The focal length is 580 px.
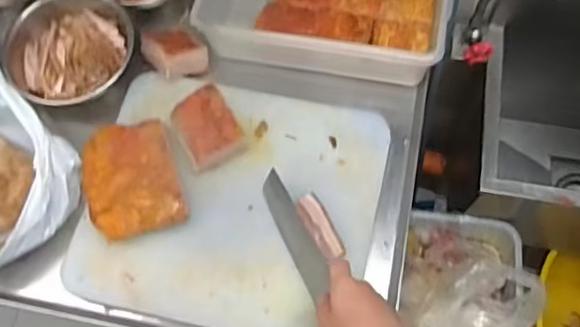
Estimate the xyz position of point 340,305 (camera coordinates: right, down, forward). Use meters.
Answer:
(0.055, 0.154, 0.626)

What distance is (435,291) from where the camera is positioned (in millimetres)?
1059

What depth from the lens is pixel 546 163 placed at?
134.1 centimetres

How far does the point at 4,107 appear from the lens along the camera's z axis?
808 mm

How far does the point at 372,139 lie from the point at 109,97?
0.433 m

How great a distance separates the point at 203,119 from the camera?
31.03 inches

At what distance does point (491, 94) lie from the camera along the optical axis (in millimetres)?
1021

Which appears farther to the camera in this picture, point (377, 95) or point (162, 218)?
point (377, 95)

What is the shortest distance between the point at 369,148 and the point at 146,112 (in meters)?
0.326

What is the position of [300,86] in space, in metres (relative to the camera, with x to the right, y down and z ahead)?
(0.016, -0.120, 0.895)

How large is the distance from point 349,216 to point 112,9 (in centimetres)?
47.8

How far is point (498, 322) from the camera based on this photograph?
3.408 feet

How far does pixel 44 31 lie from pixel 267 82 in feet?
1.146

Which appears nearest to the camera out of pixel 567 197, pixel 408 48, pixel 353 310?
pixel 353 310

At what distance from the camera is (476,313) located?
1.034m

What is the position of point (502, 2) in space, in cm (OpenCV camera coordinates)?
(38.7, -29.3, 105.1)

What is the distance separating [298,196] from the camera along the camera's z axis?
78.8 centimetres

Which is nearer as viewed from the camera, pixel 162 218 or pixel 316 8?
pixel 162 218

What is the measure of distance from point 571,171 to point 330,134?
0.833 metres

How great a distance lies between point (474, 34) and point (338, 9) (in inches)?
11.52

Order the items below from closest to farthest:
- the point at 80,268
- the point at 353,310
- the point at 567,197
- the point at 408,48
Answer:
the point at 353,310
the point at 80,268
the point at 408,48
the point at 567,197

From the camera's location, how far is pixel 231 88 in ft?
2.835
